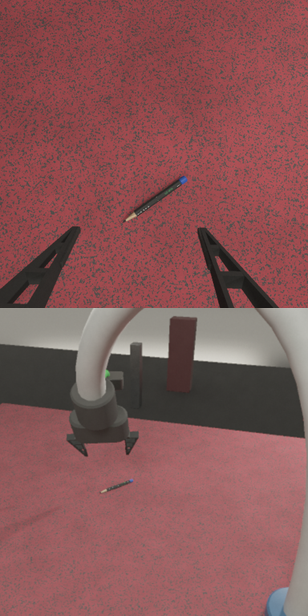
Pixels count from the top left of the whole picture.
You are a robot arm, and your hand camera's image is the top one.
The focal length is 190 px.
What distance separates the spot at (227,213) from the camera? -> Around 22.3 cm
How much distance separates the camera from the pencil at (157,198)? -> Around 21.3 cm
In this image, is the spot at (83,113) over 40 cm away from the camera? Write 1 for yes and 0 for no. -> 0
